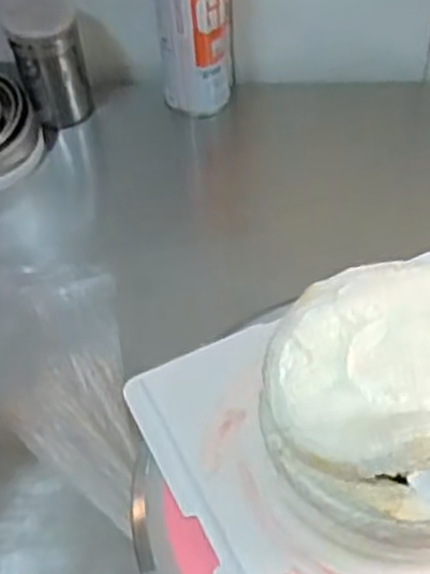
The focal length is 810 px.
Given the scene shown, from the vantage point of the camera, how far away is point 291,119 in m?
0.964

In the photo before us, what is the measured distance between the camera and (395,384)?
1.221ft

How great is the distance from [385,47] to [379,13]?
0.039 metres

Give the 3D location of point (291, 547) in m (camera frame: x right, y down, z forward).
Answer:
(0.039, 0.135, 0.407)

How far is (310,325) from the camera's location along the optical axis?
400 mm

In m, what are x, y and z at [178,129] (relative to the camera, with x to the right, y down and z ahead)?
(-0.040, -0.170, 0.927)

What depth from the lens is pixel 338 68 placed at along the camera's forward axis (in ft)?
2.836

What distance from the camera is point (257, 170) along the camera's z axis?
0.988 meters

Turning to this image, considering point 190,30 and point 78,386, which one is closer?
point 78,386

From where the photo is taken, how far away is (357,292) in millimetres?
411

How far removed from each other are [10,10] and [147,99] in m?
0.172

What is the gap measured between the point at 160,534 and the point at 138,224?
596mm

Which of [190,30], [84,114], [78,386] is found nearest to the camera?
[78,386]

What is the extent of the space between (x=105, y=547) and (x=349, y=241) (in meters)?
0.575

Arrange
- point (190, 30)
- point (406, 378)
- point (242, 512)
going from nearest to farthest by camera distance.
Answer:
point (406, 378) → point (242, 512) → point (190, 30)

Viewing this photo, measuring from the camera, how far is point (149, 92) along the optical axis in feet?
2.951

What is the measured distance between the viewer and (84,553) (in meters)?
0.567

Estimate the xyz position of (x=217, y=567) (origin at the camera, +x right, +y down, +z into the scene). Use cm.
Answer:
(0.1, 14.8, 41.7)

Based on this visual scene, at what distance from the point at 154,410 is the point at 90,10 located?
1.653 feet

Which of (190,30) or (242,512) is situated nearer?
(242,512)

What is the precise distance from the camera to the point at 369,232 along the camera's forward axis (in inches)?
40.10

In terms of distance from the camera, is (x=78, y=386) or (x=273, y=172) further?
(x=273, y=172)

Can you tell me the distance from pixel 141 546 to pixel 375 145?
2.164 feet
